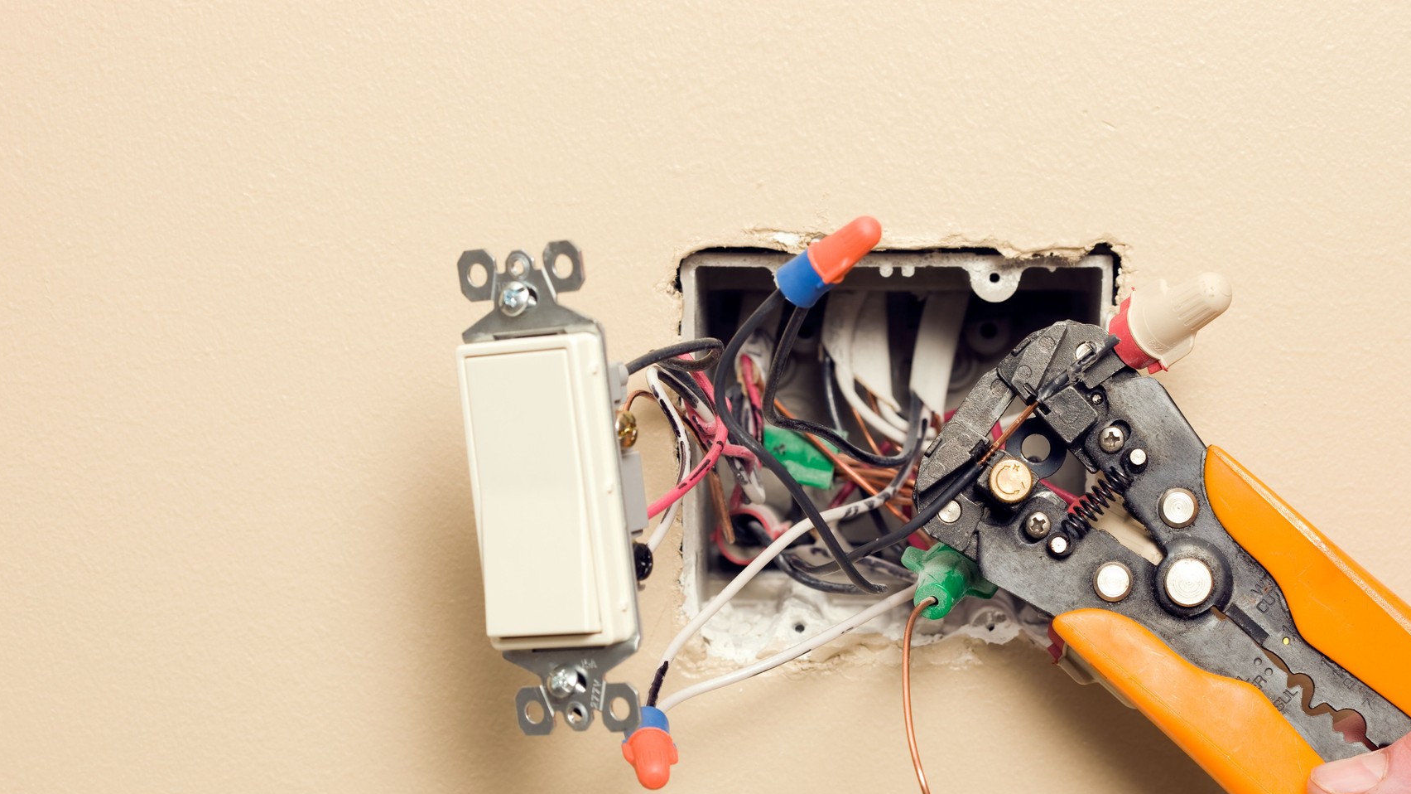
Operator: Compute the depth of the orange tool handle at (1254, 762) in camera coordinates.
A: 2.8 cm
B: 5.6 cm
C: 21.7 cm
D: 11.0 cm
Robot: C
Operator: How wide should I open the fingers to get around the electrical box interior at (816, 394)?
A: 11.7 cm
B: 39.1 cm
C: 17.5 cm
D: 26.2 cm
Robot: A
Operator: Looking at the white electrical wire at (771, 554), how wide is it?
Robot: 0.3 cm.
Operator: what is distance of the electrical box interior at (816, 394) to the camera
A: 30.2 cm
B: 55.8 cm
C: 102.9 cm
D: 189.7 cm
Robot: A
